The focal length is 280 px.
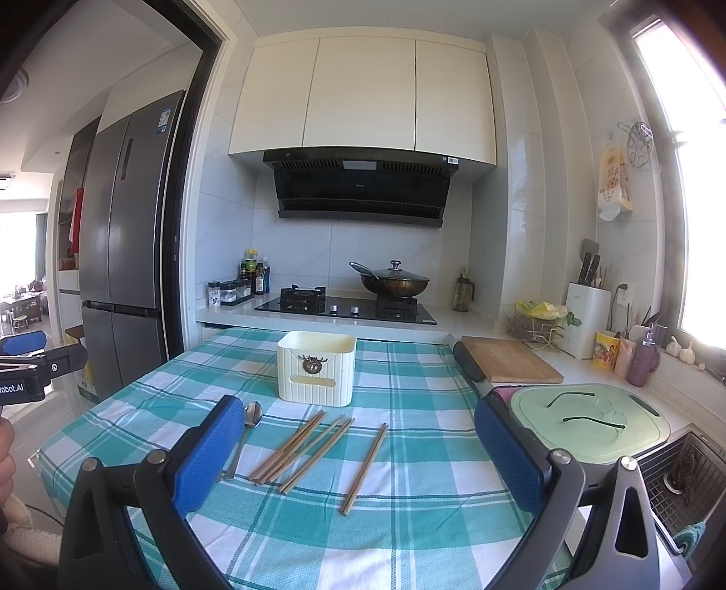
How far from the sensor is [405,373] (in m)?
0.750

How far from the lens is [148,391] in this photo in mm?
494

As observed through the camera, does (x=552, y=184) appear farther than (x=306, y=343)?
Yes

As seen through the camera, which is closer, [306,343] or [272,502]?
[272,502]

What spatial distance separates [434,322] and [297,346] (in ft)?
2.022

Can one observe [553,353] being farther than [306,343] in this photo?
Yes

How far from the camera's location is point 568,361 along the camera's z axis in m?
0.703

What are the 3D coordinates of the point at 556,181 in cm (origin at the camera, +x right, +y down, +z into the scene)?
(78.9, -52.5, 80.7)

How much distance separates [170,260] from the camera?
3.004ft

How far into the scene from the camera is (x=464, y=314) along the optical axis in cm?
130.8

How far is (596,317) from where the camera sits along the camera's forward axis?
26.52 inches

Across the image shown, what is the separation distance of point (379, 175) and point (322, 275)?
62.5 centimetres

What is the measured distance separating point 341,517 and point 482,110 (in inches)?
59.08

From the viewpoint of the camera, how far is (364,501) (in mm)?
318

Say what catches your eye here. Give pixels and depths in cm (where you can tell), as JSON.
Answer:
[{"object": "wooden cutting board", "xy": [511, 361], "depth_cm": 64.4}, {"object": "sink", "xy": [681, 472]}, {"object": "chopsticks", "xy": [317, 455], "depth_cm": 40.3}, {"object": "green lid", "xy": [590, 420]}]

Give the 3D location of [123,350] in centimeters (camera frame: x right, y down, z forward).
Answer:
(-121.1, 18.7, 105.0)

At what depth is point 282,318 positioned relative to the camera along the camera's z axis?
1.023 metres

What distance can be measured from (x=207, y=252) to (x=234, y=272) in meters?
0.285
